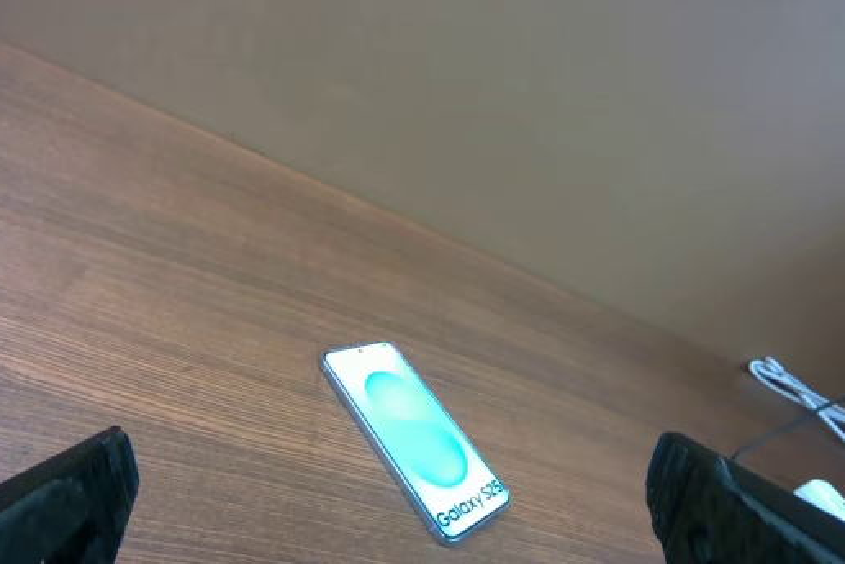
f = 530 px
Please estimate the real-world length of the phone, taking its longest visible dimension.
[A] 6.8cm
[B] 14.6cm
Answer:
[B] 14.6cm
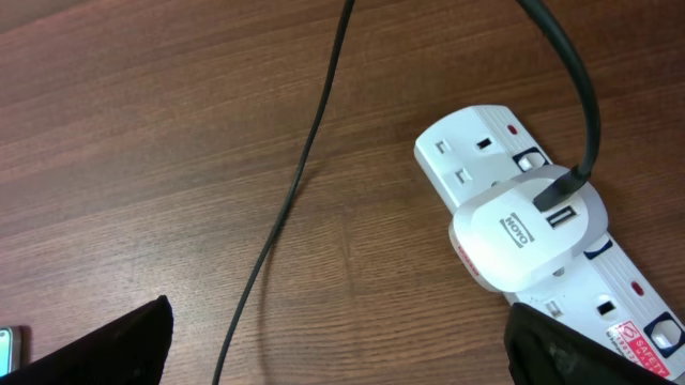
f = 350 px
Please estimate the real-world length of the white plug adapter at (517,242), taking its longest visible dimension.
[A] 7.2cm
[B] 15.8cm
Answer:
[A] 7.2cm
